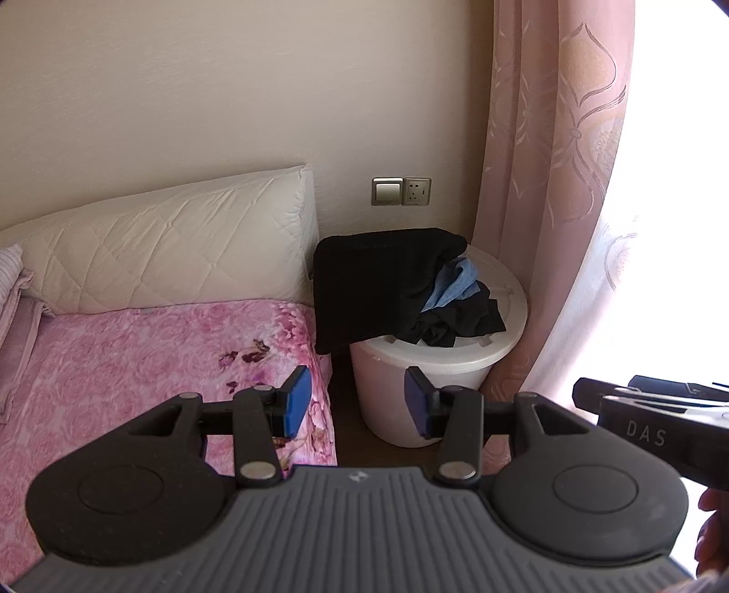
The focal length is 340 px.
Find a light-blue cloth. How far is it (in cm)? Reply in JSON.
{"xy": [456, 277], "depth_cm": 70.9}
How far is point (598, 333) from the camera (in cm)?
50.6
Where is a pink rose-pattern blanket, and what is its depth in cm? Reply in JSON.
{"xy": [94, 371], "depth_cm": 64.6}
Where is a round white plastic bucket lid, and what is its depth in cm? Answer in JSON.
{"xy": [469, 355], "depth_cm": 74.2}
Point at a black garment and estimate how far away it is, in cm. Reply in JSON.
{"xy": [373, 281], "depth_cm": 74.9}
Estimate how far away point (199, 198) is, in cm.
80.4
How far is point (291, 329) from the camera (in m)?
0.825
